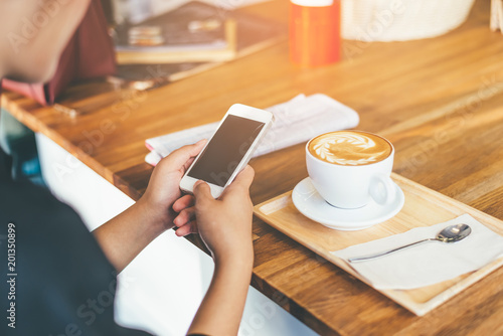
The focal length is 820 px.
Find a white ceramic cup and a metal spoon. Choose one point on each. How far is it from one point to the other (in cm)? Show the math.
White ceramic cup: at (352, 180), depth ≈ 92.9 cm
Metal spoon: at (441, 236), depth ≈ 92.4 cm
Difference across the image ≈ 11.8 cm
Depth difference = 92.9 - 92.4 = 0.5 cm
Total distance = sqrt(difference across the image^2 + depth difference^2) = sqrt(11.8^2 + 0.5^2) = 11.8 cm
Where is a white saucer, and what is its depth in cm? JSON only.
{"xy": [339, 214], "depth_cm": 95.7}
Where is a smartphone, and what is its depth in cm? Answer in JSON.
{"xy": [228, 149], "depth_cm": 103.1}
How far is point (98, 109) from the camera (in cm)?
135.3
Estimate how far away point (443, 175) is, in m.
1.077
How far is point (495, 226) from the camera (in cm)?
93.9
